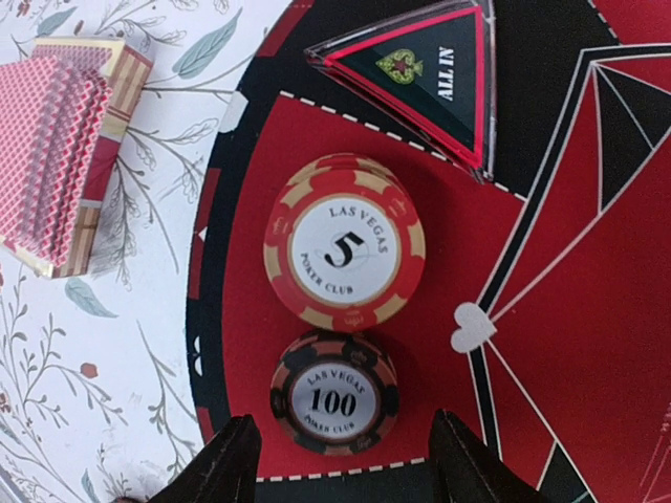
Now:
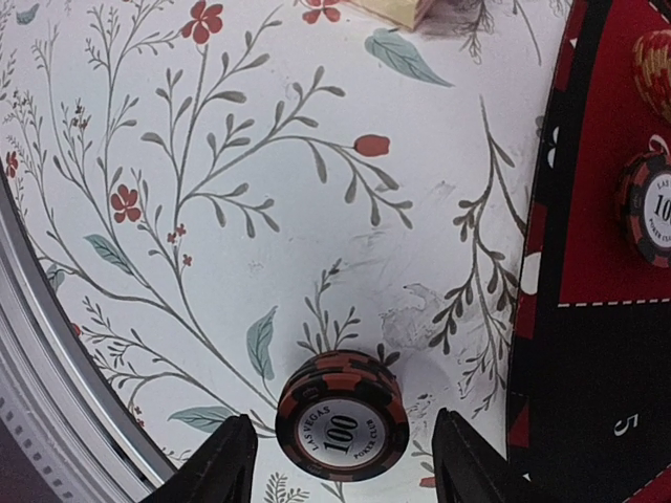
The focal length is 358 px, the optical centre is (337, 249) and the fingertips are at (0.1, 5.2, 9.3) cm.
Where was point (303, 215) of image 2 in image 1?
[75, 416]
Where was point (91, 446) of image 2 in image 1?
out of view
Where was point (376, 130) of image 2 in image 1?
[88, 359]
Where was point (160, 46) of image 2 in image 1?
out of view
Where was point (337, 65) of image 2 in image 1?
[57, 311]
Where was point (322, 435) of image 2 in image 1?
out of view
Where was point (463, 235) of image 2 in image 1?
[160, 430]
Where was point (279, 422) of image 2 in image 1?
out of view
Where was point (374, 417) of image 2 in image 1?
out of view
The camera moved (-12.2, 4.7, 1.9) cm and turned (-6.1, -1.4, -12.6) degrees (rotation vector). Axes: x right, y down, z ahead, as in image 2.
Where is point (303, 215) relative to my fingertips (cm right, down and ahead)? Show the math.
Same point in image 1: (75, 416)
Lens distortion: too large to triangulate
Estimated depth ≈ 11.5 cm
Right of the camera = (x - centre x) · depth / focal length = (303 - 337) · 11.5 / 358 = -1.1 cm
Down from the camera = (y - centre y) · depth / focal length = (215 - 249) · 11.5 / 358 = -1.1 cm
Offset = (right, down, depth) - fingertips = (-1.1, -1.1, 11.5) - (0.1, 5.2, 9.3) = (-1.2, -6.3, 2.2) cm
Would the fingertips close on that exact spot? no
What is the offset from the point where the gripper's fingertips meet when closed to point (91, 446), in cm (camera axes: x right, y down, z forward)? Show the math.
Same point in image 1: out of view, so can't triangulate
Estimated depth ≈ 14.3 cm
Right of the camera ≈ -13.5 cm
Down from the camera ≈ 10.8 cm
Offset = (right, down, depth) - fingertips = (-13.5, 10.8, 14.3) - (0.1, 5.2, 9.3) = (-13.6, 5.6, 5.0) cm
Would the fingertips close on that exact spot? no
